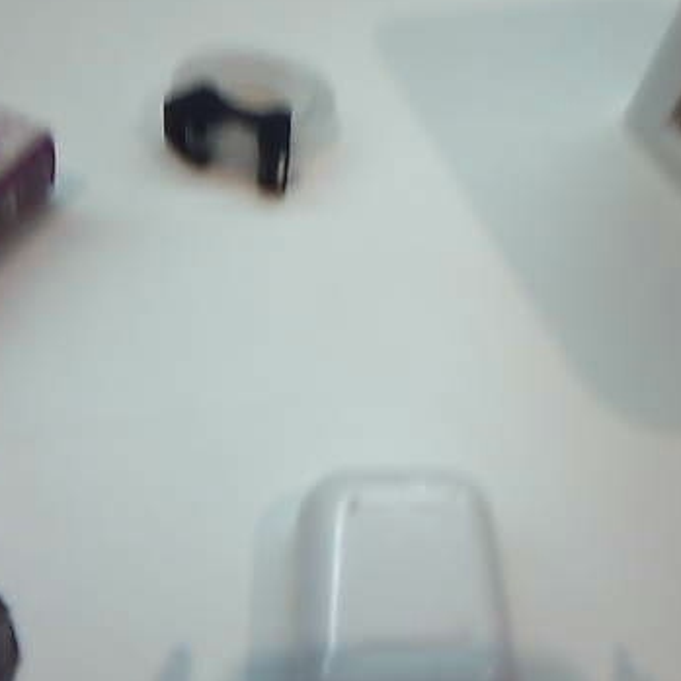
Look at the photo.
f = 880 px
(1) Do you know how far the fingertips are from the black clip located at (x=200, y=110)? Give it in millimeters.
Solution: Estimated at 191 millimetres.
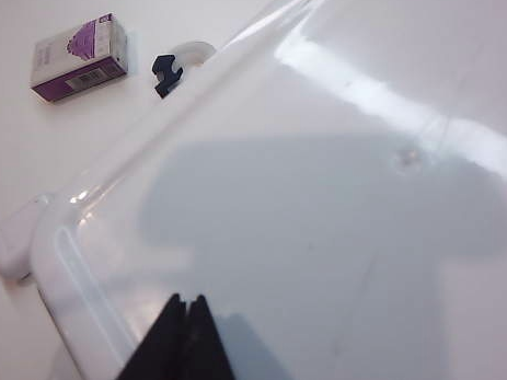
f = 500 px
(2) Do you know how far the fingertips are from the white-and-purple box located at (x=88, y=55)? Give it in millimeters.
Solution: Estimated at 329 millimetres.
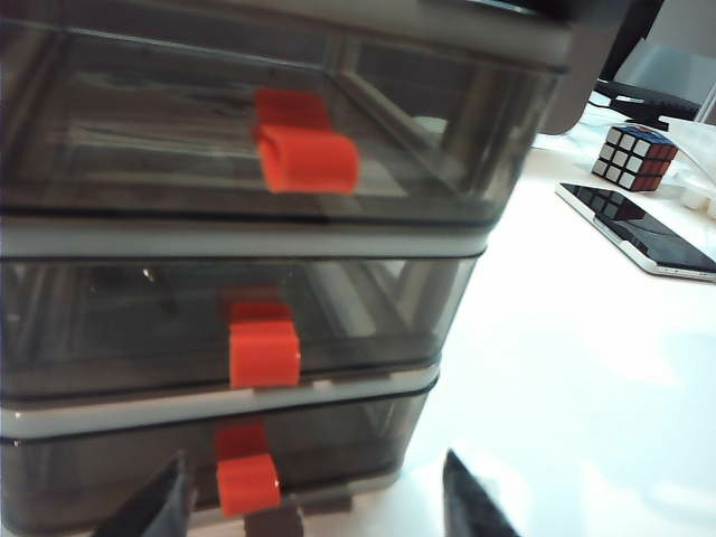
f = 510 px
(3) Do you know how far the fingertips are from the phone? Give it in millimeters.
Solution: Estimated at 442 millimetres.
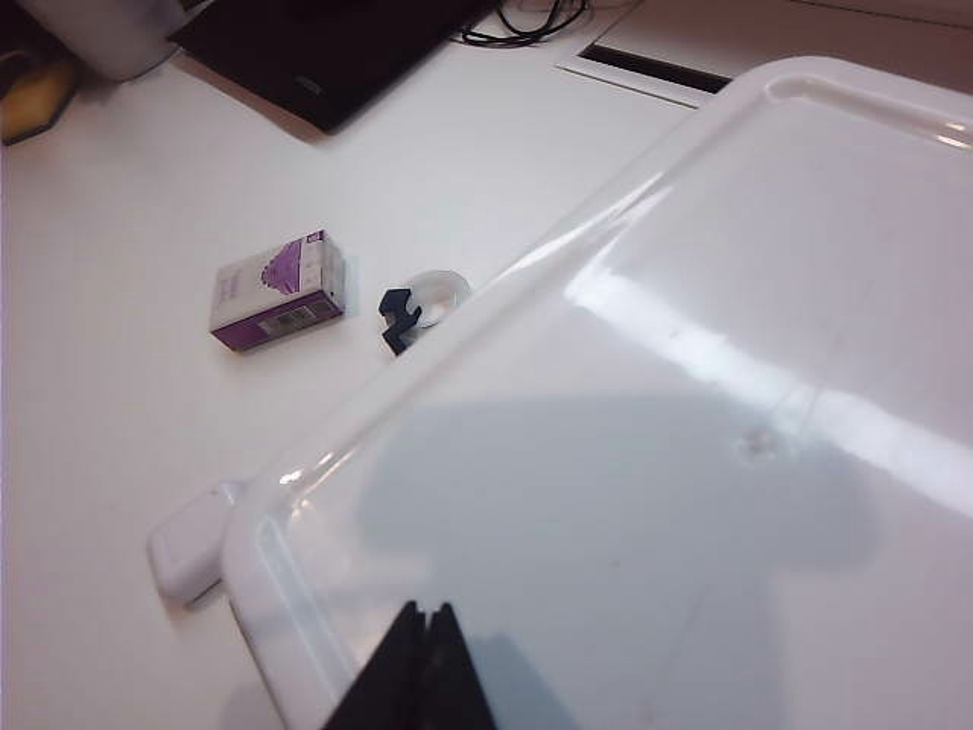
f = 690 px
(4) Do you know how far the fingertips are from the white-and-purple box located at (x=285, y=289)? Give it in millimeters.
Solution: Estimated at 328 millimetres.
